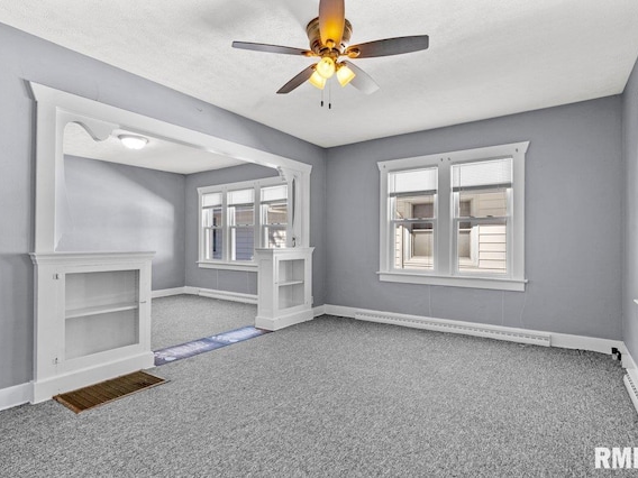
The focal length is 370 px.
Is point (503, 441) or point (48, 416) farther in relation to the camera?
point (48, 416)

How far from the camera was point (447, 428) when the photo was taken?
2.30 m

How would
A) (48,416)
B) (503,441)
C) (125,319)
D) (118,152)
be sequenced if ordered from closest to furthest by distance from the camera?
(503,441) < (48,416) < (125,319) < (118,152)

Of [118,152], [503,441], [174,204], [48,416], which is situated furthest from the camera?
[174,204]

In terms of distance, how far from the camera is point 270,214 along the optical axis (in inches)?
286

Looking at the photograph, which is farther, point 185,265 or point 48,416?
point 185,265

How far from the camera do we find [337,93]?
3891 millimetres

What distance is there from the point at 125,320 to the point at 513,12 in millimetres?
4097

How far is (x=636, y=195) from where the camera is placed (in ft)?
10.1

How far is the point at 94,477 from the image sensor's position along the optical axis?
187 centimetres

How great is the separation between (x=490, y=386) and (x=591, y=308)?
1.90 metres

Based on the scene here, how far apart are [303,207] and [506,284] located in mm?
2960

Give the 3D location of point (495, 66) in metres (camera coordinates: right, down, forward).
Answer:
(1.61, -1.56, 3.28)

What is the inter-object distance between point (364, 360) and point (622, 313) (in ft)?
9.03

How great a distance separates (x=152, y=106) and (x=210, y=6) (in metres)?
1.46

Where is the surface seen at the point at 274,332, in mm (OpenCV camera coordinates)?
(-579, 1228, 4795)

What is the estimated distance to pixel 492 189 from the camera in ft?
15.0

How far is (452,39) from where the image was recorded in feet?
9.36

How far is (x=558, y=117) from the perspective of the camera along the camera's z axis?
4.11 metres

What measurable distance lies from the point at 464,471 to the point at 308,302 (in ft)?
12.4

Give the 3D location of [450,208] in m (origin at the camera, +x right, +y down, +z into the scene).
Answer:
(1.76, -0.41, 4.84)

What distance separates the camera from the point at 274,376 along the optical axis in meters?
3.23

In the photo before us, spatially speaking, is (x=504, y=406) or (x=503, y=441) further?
(x=504, y=406)
